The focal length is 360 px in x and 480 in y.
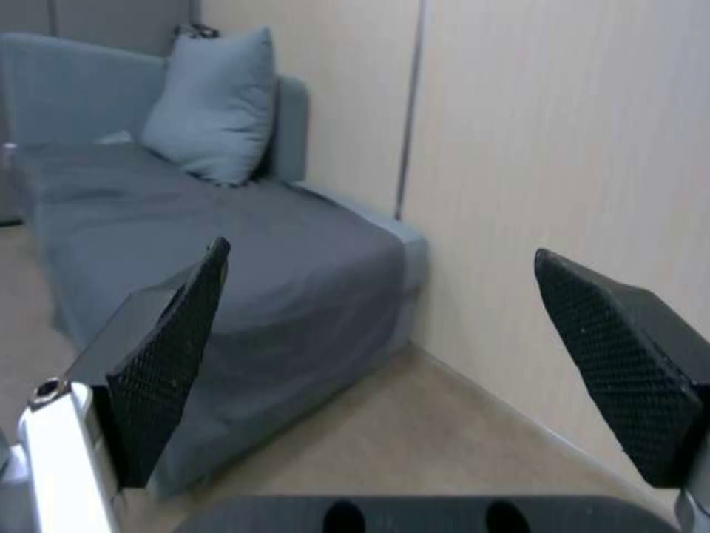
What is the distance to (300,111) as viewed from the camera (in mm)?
1318

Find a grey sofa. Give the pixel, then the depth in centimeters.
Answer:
[274,255], 75.2 centimeters

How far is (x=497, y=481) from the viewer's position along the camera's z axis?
783 millimetres

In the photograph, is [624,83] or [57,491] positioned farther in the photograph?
[624,83]

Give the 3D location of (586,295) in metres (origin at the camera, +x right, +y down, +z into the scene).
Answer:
(0.062, 0.005, 0.098)

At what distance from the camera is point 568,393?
2.947ft

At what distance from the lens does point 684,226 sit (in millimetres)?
727

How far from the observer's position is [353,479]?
0.733 m

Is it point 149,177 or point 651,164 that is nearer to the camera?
point 651,164

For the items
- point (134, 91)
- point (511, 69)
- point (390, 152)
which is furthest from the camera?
point (134, 91)

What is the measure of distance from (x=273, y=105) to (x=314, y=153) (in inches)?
8.06

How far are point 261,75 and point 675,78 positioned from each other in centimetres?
105.2

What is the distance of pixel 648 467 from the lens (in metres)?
0.082

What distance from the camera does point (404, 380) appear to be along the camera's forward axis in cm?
101.6

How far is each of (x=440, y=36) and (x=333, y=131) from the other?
43.5 centimetres

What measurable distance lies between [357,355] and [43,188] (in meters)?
0.787

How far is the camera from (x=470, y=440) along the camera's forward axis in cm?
87.0

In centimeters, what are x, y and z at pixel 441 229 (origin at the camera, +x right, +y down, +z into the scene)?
(24.8, -8.4, 106.6)
